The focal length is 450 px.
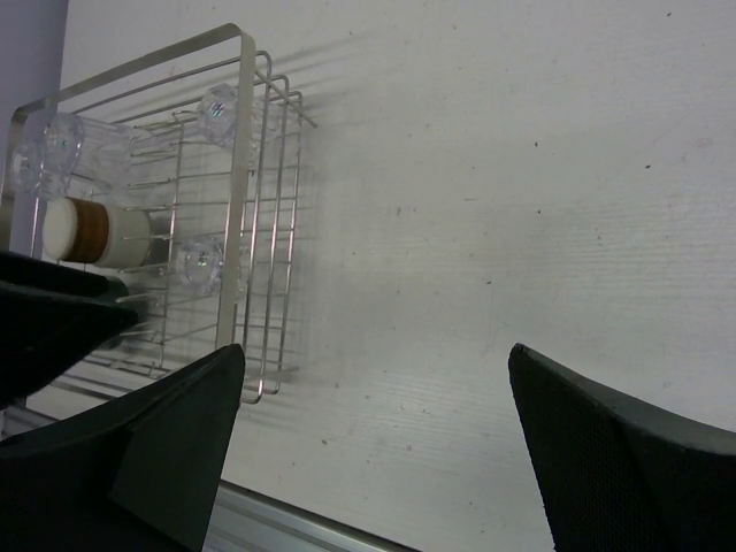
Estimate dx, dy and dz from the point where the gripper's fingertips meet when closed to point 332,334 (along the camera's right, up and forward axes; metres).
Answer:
(-0.038, -0.027, 0.251)

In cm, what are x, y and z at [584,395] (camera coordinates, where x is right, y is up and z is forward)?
(4.5, -2.4, 9.7)

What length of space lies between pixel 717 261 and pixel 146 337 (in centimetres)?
55.4

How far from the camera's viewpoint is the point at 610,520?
0.274ft

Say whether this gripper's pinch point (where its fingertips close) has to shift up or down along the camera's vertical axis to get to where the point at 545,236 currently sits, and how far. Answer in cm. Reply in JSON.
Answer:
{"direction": "up", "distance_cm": 5.0}

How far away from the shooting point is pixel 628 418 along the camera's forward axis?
0.084 meters

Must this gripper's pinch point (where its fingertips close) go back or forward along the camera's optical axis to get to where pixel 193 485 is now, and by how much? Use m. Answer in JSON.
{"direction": "back", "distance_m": 0.041}

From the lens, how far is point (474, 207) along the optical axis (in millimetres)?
341

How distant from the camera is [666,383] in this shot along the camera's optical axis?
270 millimetres

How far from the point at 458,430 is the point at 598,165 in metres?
0.210

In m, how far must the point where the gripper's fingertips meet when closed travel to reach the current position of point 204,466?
0.062

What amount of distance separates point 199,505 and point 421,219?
285 millimetres

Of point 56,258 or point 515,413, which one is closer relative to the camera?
point 515,413

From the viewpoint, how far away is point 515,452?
1.025ft

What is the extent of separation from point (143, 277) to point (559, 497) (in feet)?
1.774

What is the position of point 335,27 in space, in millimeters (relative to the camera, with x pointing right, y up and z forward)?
(-40, 243, 425)

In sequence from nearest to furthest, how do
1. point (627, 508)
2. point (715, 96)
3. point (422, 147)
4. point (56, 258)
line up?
point (627, 508), point (715, 96), point (422, 147), point (56, 258)

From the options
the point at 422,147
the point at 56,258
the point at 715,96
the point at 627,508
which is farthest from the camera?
the point at 56,258

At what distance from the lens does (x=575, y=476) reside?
0.322ft

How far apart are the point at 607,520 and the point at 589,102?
0.294m

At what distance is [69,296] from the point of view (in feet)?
0.861

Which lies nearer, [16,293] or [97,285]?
[16,293]

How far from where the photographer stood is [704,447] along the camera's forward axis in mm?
65

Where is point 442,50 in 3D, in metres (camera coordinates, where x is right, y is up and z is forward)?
(0.053, 0.189, 0.365)

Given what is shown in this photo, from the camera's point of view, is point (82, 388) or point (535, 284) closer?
point (535, 284)

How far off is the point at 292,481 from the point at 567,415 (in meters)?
0.366

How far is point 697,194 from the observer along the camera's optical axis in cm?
26.9
